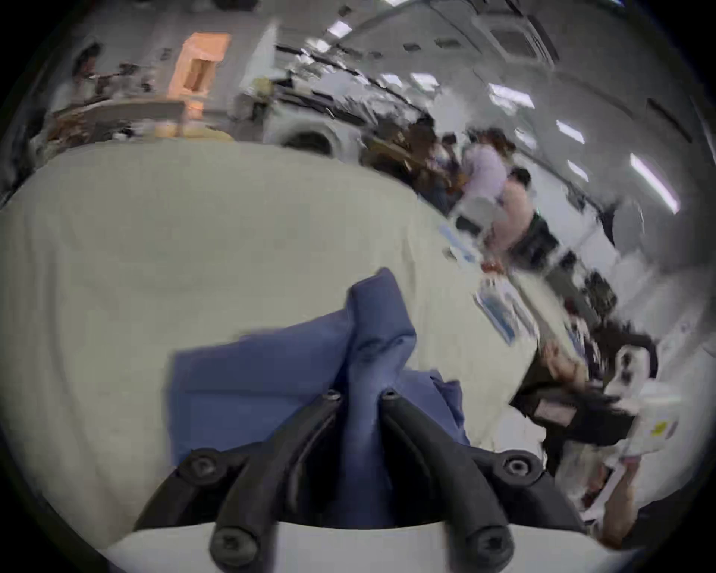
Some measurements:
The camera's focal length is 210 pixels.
Depth reading at the surface at (x=389, y=254) in cm?
=> 42.2 cm
Who's farther from the camera here, the surface at (x=349, y=143) or the surface at (x=256, y=259)?
=> the surface at (x=349, y=143)
Which is nearer to the camera, would you say: the surface at (x=257, y=231) or the surface at (x=173, y=294)?
=> the surface at (x=173, y=294)
